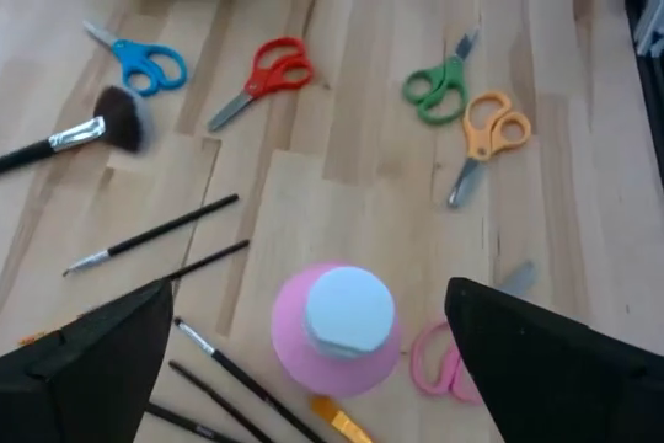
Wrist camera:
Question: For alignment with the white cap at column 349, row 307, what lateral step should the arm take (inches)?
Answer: 0.5 in right

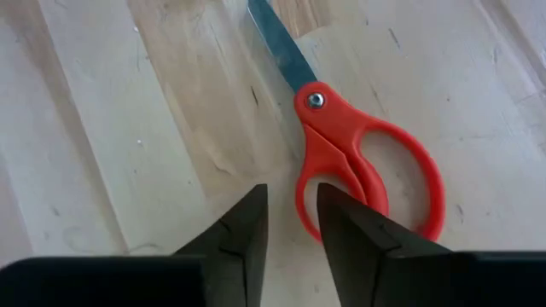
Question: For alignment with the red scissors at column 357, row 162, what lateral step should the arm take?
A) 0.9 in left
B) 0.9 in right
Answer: B

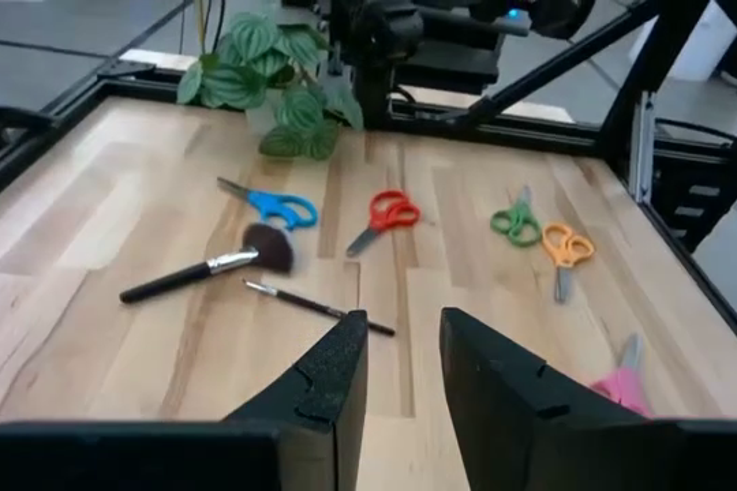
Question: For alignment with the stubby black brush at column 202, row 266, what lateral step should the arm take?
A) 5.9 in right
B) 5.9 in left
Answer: B

